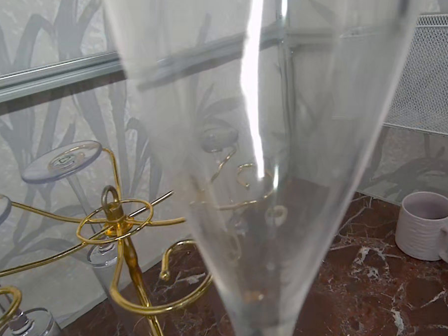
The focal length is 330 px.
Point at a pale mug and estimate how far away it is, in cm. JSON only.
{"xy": [428, 237], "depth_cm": 60.1}
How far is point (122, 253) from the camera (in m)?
0.273
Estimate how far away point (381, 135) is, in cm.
83.1
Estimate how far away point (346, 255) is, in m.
0.661
